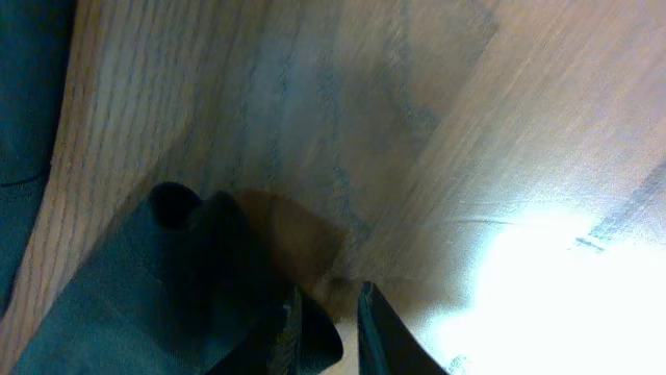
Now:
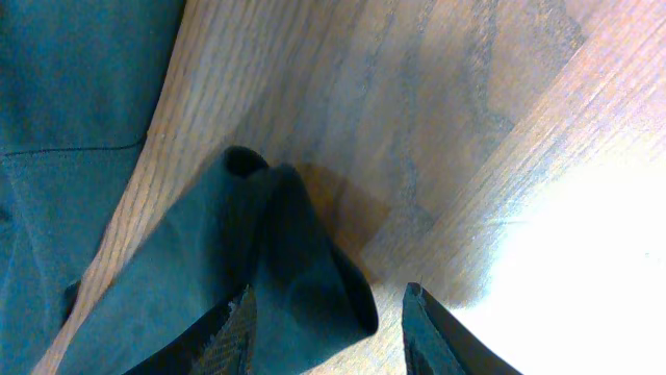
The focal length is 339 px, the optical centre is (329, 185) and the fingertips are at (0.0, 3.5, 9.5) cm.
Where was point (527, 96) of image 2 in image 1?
[448, 90]
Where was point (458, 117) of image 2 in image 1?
[382, 117]
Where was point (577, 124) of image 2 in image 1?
[499, 115]
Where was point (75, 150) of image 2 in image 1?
out of view
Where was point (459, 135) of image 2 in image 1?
[386, 137]
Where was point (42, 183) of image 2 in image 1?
out of view
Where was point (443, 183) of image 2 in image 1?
[375, 188]
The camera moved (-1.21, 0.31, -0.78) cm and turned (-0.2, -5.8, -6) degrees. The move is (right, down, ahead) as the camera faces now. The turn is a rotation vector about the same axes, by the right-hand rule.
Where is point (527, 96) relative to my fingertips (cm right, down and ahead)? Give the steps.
In image 1: (448, 90)
Lens distortion: small
Corrected for the turn = (448, 90) rotated by (0.2, 5.8, 6) degrees = (498, 100)
Shift in x = 498 - 527 = -29 px
Pixels from centre = 498 - 329 = 169 px
Depth = (focal length * move right - pixels from centre * move ahead) / shift = (339 * (-1.21) - 169 * (-0.78)) / (-29) = (-410.19 - (-131.82)) / (-29) = -278.37 / (-29) = 9.6 cm
Right of the camera = (x - centre x) * depth / focal length = (527 - 329) * 9.6 / 339 = 5.6 cm
Down from the camera = (y - centre y) * depth / focal length = (96 - 185) * 9.6 / 339 = -2.5 cm
From the fingertips = (right, down, depth) - fingertips = (5.6, -2.5, 9.6) - (0.0, 3.5, 9.5) = (5.6, -6.0, 0.1) cm
Between the fingers? no
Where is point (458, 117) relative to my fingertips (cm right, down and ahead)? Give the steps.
In image 1: (382, 117)
Lens distortion: small
Corrected for the turn = (382, 117) rotated by (0.2, 5.8, 6) degrees = (425, 122)
Shift in x = 425 - 458 = -33 px
Pixels from centre = 425 - 329 = 96 px
Depth = (focal length * move right - pixels from centre * move ahead) / shift = (339 * (-1.21) - 96 * (-0.78)) / (-33) = (-410.19 - (-74.88)) / (-33) = -335.31 / (-33) = 10.2 cm
Right of the camera = (x - centre x) * depth / focal length = (458 - 329) * 10.2 / 339 = 3.9 cm
Down from the camera = (y - centre y) * depth / focal length = (117 - 185) * 10.2 / 339 = -2.0 cm
From the fingertips = (right, down, depth) - fingertips = (3.9, -2.0, 10.2) - (0.0, 3.5, 9.5) = (3.9, -5.5, 0.7) cm
Between the fingers? no
